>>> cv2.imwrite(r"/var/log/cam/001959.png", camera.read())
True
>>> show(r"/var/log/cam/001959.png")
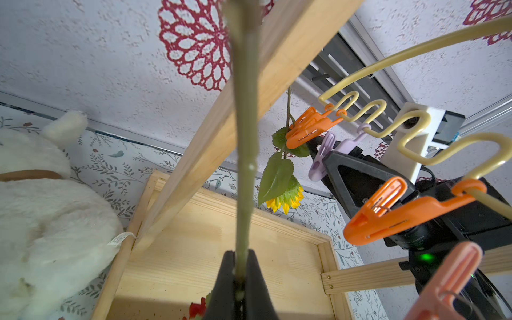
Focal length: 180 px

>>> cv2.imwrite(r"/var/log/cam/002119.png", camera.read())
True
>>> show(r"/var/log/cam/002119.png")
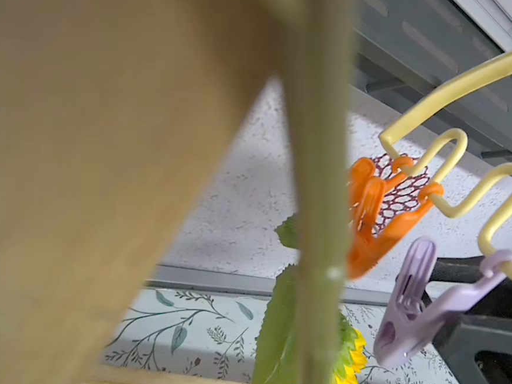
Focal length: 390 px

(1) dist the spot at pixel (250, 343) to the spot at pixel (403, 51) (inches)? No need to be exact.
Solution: 14
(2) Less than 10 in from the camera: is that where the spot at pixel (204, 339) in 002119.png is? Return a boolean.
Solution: false
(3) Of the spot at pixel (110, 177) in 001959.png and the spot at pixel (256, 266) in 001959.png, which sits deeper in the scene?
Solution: spot at pixel (110, 177) in 001959.png
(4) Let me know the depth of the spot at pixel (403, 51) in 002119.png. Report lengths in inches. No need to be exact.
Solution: 10
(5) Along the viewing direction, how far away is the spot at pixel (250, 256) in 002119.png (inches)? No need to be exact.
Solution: 22
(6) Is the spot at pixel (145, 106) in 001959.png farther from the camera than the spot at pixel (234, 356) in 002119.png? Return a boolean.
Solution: false
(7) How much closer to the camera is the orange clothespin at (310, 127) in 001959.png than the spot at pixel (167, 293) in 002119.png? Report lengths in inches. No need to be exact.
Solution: 9
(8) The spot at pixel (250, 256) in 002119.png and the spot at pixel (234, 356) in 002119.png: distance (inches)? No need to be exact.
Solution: 5
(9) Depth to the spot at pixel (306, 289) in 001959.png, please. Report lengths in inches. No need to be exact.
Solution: 18
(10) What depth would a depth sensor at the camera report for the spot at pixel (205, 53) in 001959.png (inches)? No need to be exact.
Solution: 13
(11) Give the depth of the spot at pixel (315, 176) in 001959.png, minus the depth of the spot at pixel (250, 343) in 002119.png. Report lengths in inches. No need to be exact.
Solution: -10
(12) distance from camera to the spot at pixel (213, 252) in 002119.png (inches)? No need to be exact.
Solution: 21
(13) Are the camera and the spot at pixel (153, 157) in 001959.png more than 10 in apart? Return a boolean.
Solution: true
